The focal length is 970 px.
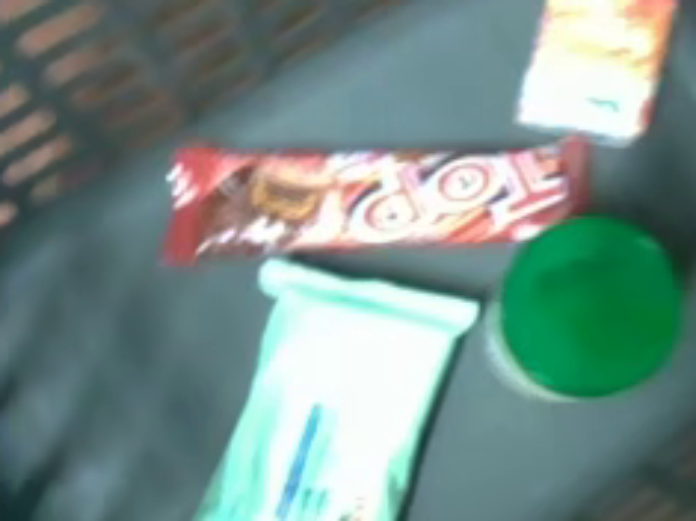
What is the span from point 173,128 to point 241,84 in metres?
0.034

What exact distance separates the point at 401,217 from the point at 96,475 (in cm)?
16.1

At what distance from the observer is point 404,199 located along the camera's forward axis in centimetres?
41.6

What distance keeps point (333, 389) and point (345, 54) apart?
151 mm

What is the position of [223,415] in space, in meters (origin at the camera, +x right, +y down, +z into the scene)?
(-0.049, 0.065, 0.426)

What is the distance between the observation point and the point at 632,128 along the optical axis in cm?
41.3

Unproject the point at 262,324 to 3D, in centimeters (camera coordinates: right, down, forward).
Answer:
(-3.4, 2.7, 43.1)

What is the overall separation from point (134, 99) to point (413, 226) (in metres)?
0.118

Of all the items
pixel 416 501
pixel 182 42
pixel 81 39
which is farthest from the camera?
pixel 416 501

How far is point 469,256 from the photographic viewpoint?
1.398 ft

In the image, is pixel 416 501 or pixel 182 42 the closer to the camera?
pixel 182 42

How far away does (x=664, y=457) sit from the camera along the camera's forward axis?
0.388 m

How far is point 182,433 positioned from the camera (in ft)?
1.396

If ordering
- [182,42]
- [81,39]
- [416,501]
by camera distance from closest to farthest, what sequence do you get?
[81,39]
[182,42]
[416,501]

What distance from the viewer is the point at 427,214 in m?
0.414

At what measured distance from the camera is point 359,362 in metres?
0.399

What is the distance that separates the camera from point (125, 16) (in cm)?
33.8

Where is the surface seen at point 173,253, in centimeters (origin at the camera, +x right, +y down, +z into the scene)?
(-6.9, -0.3, 42.7)

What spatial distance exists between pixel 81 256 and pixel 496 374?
0.181 meters

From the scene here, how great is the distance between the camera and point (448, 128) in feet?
1.434

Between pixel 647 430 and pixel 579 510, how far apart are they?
0.155 ft

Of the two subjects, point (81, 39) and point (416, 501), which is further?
point (416, 501)
